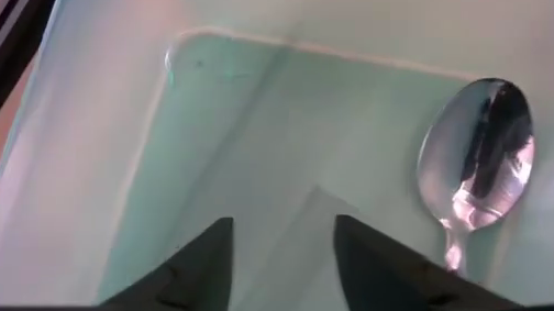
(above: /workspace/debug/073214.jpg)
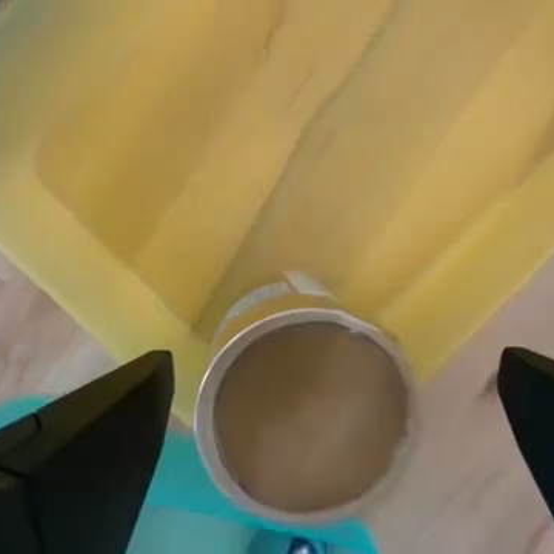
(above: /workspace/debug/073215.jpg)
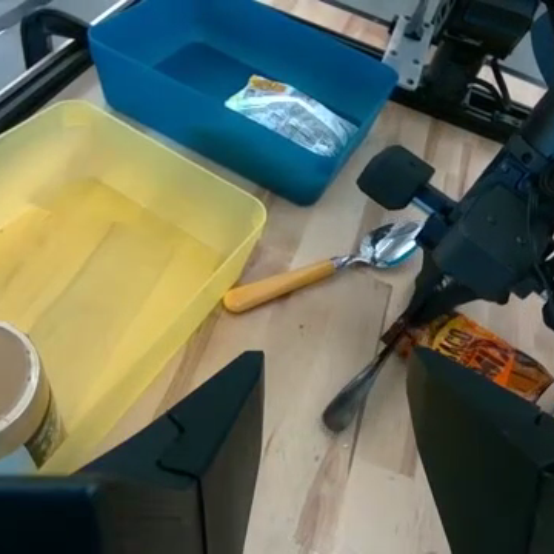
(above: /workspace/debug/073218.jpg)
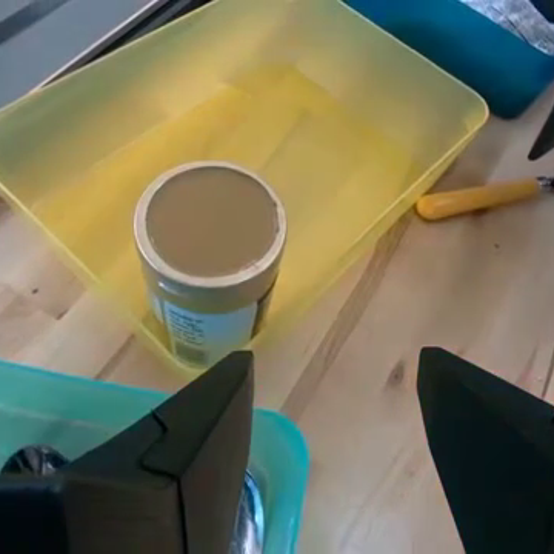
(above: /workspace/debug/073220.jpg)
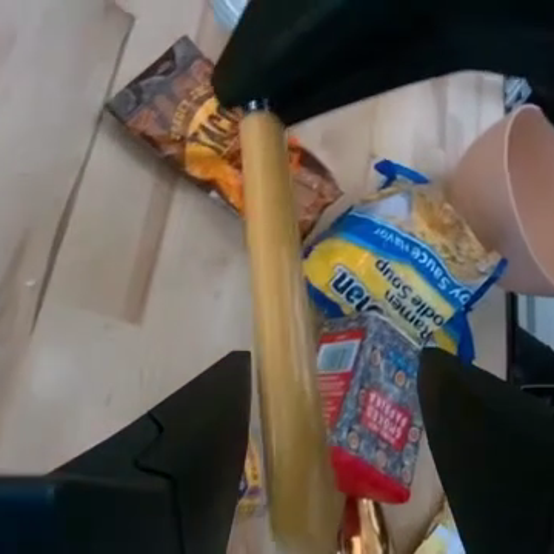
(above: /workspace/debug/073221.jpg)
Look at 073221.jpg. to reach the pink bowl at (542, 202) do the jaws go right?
Yes
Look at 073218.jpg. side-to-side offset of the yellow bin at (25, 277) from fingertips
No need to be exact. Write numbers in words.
Left two hundred three millimetres
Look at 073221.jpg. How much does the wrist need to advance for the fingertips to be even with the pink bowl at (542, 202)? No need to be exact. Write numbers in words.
Three hundred twenty-nine millimetres
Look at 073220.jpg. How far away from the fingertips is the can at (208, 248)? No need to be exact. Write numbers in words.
Ninety-four millimetres
